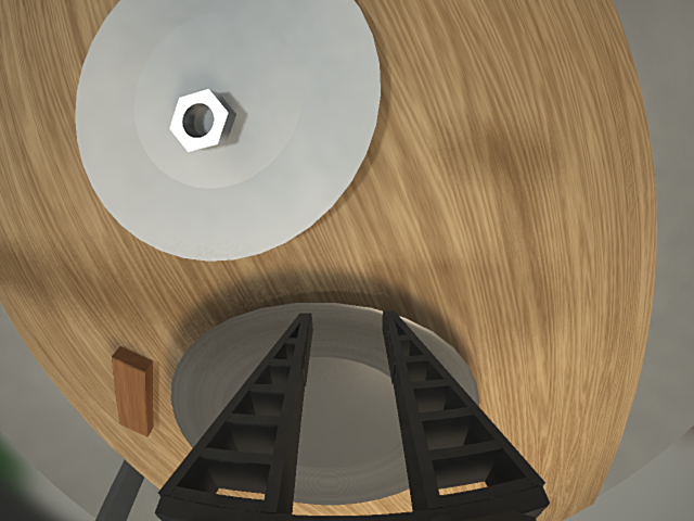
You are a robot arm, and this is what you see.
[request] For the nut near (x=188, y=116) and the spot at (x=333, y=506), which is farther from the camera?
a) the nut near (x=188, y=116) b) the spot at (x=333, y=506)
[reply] b
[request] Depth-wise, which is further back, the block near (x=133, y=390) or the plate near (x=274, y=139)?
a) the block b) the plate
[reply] a
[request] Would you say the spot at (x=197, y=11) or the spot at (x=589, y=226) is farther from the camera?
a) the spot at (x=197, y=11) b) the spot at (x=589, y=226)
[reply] b
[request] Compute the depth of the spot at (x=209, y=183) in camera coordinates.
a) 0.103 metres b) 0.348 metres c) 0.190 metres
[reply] c
